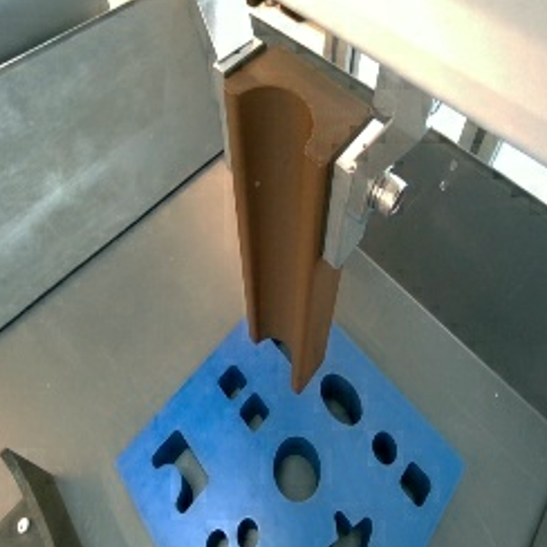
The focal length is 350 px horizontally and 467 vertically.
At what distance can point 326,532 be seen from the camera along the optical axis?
11.48 inches

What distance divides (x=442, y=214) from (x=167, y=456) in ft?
1.105

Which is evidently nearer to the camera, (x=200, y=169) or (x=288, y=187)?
(x=288, y=187)

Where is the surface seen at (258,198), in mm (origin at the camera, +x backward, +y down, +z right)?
(-156, -25, -6)

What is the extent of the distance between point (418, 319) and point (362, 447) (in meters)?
0.169

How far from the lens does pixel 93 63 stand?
485 millimetres

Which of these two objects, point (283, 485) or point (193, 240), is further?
point (193, 240)

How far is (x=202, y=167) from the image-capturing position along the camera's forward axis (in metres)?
0.566

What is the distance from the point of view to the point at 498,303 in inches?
14.32

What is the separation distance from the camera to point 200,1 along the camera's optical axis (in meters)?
0.117

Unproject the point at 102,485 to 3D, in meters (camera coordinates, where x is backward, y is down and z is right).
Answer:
(-0.358, 0.164, -0.176)

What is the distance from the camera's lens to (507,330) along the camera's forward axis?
369mm

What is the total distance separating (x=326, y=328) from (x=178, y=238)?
357mm

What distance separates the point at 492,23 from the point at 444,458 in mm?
319

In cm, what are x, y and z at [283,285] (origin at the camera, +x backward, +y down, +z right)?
(-19.1, 0.5, 0.5)

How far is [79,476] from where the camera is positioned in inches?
14.23

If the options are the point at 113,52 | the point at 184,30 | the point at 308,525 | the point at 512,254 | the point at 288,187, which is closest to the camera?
the point at 288,187

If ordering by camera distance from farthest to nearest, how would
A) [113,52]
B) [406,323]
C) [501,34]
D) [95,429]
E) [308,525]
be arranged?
[113,52] > [406,323] > [95,429] > [308,525] > [501,34]

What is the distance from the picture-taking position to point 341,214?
114mm

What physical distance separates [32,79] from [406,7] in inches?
20.97

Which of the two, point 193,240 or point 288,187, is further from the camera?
point 193,240

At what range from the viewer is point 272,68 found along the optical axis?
0.128 meters

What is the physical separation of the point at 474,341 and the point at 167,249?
0.403 meters
